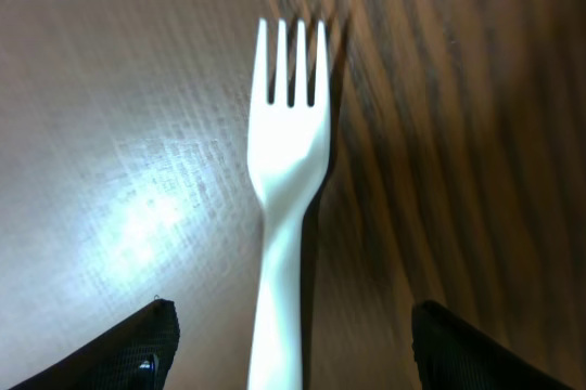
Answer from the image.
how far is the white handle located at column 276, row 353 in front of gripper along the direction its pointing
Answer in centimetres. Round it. 2 centimetres.
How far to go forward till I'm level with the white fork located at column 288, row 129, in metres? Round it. 0.04 metres.
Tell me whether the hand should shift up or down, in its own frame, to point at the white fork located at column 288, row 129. Up.
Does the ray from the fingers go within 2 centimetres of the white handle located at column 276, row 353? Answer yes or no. No.
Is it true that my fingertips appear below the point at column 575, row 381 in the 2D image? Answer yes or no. No.
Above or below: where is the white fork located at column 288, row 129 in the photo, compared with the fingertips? Above.
